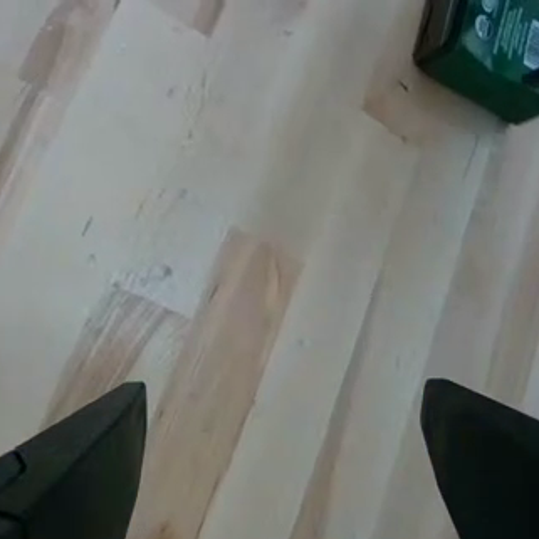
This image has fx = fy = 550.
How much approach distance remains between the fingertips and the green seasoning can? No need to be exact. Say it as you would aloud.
two hundred twenty-six millimetres
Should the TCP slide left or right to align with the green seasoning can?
right
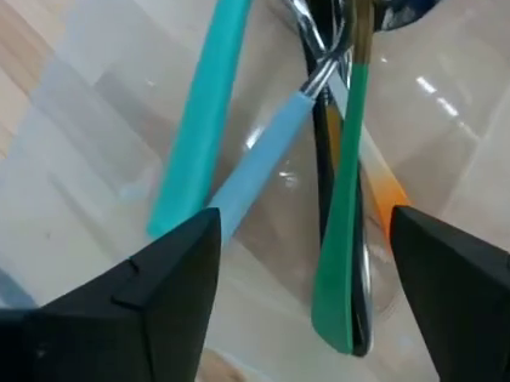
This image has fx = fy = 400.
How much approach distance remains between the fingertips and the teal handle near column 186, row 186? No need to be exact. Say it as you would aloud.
forty-six millimetres
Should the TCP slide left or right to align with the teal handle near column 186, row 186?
left
